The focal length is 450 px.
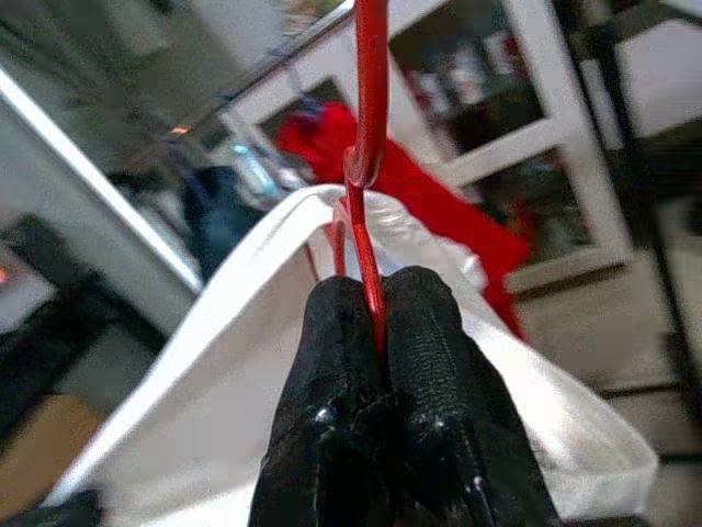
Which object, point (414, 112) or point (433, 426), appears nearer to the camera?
point (433, 426)

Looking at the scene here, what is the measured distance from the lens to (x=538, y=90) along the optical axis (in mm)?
890

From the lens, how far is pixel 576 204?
984 millimetres

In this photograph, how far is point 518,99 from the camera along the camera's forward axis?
2.992 ft

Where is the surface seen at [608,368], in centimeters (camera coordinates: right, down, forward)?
(57.1, 23.9, 98.3)

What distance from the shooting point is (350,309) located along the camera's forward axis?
3.07 inches

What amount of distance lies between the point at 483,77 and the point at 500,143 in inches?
5.59

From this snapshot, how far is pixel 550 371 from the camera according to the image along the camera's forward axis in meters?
0.144

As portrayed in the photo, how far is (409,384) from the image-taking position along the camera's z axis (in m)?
0.063

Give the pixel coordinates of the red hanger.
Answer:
[368, 165]

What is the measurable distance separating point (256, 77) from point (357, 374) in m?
0.574

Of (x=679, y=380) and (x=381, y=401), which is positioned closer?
(x=381, y=401)

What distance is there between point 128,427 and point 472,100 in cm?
93.6

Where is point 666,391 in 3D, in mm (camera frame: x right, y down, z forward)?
(620, 257, 872)

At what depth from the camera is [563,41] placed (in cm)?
84.3

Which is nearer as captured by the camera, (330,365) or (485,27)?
(330,365)

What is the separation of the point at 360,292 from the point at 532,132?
965 millimetres

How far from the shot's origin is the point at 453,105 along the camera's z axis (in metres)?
0.949
